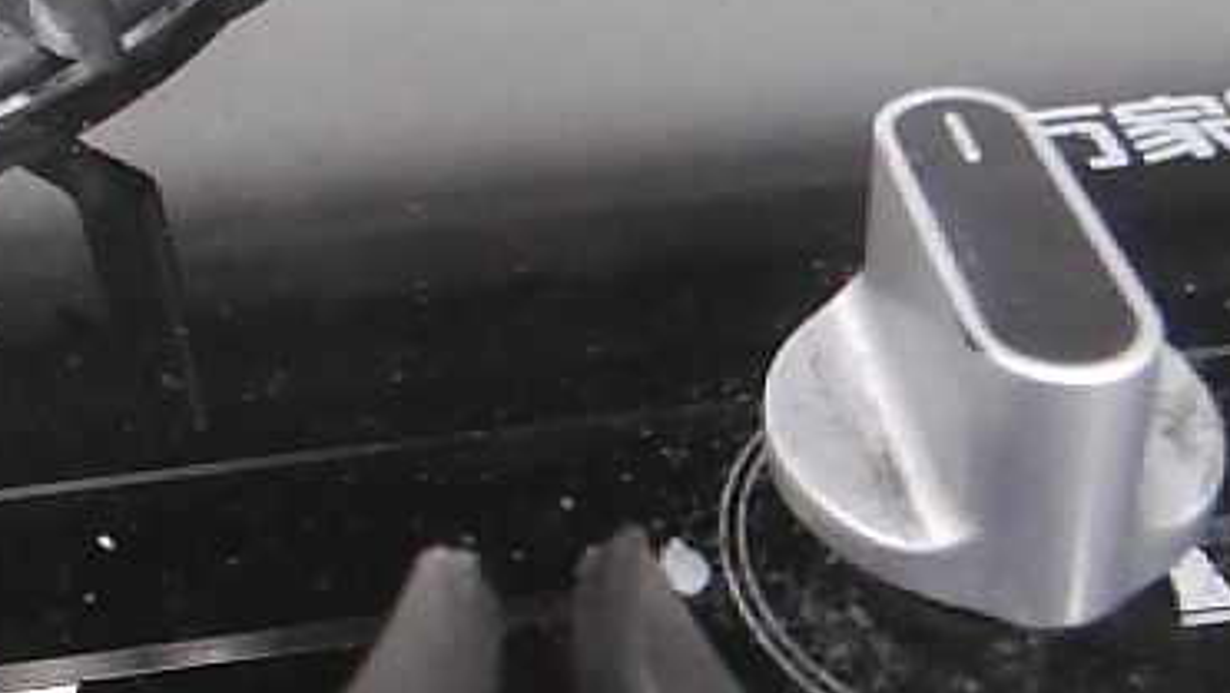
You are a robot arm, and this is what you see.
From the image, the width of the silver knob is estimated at 3.9 centimeters.
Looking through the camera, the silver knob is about 13.2 centimeters away.
